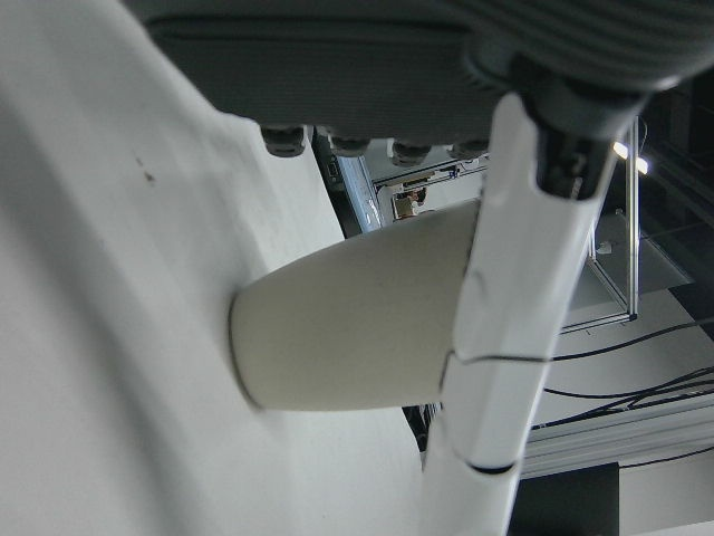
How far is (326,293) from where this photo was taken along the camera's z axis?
7.38 inches

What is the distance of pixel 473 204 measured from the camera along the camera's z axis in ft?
0.62

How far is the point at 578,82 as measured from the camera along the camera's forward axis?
67 mm

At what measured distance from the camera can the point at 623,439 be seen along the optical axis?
676 mm

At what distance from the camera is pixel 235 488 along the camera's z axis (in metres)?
0.18

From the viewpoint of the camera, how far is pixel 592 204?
7.9cm

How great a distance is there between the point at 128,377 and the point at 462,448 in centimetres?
8.7

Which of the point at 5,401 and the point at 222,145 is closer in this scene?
the point at 5,401

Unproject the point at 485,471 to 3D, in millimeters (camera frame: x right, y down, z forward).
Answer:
(27, 44, 111)

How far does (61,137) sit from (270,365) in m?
0.10

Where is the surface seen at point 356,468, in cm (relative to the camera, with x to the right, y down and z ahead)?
(-0.2, 13.9, 35.4)

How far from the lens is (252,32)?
0.254 feet

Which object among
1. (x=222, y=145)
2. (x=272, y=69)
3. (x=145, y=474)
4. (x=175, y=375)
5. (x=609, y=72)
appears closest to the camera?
(x=609, y=72)

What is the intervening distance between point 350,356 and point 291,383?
28 mm

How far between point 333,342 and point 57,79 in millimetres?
115

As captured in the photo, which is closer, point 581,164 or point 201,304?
point 581,164

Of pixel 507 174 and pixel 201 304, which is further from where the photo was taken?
pixel 201 304

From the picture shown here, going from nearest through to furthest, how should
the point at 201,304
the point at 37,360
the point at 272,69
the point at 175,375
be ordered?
the point at 272,69 → the point at 37,360 → the point at 175,375 → the point at 201,304

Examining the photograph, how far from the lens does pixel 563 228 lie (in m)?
0.08

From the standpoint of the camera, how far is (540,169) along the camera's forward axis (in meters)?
0.08

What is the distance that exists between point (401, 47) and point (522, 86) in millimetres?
19

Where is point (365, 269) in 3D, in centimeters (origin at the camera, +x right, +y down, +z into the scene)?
(0.2, 0.1, 18.5)
